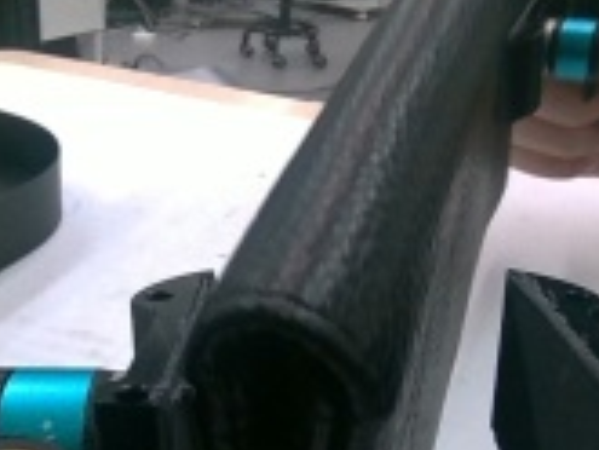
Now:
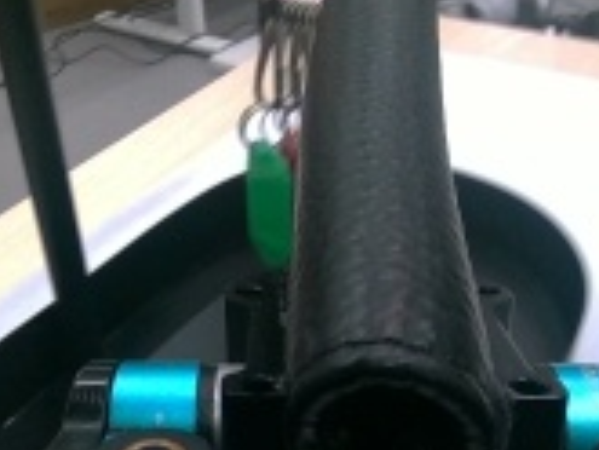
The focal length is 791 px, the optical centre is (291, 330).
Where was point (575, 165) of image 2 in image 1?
[128, 137]
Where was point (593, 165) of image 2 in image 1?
[143, 138]
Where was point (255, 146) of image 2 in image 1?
out of view
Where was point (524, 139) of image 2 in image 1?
[95, 122]
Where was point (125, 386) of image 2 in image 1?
on the gripper
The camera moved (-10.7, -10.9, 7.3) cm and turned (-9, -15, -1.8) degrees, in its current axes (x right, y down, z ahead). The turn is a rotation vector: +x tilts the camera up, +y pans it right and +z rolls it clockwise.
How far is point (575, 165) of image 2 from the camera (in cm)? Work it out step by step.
Match in image 1: (128, 137)
Lens distortion: small
Corrected for the turn = (128, 137) rotated by (9, 15, 1.8) degrees = (343, 1)
Disparity in x = 343 - 575 = -232 px
Pixels from centre = 343 - 291 = 52 px
Depth = (focal length * move right - pixels from centre * move ahead) / disparity = (791 * (-10.7) - 52 * 7.3) / (-232) = (-8463.7 - 379.6) / (-232) = -8843.3 / (-232) = 38.1 cm
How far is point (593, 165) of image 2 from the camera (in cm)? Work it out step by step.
Match in image 1: (143, 138)
Lens distortion: small
Corrected for the turn = (143, 138) rotated by (9, 15, 1.8) degrees = (358, 2)
Disparity in x = 358 - 593 = -235 px
Pixels from centre = 358 - 291 = 67 px
Depth = (focal length * move right - pixels from centre * move ahead) / disparity = (791 * (-10.7) - 67 * 7.3) / (-235) = (-8463.7 - 489.1) / (-235) = -8952.8 / (-235) = 38.1 cm
